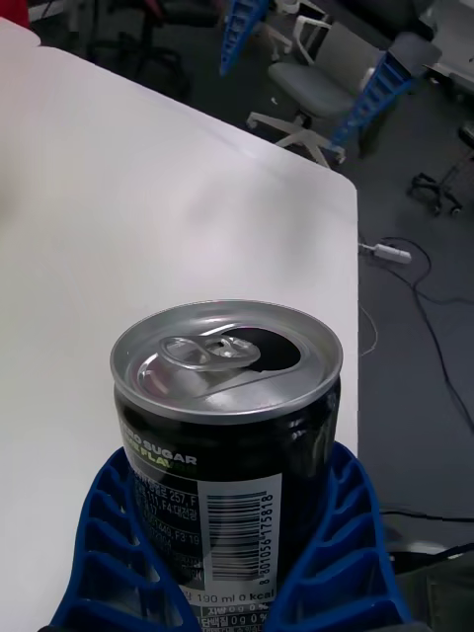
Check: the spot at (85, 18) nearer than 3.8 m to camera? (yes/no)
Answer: Yes
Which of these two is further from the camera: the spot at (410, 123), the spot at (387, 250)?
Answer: I think the spot at (410, 123).
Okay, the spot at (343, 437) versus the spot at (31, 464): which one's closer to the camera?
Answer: The spot at (31, 464) is closer to the camera.
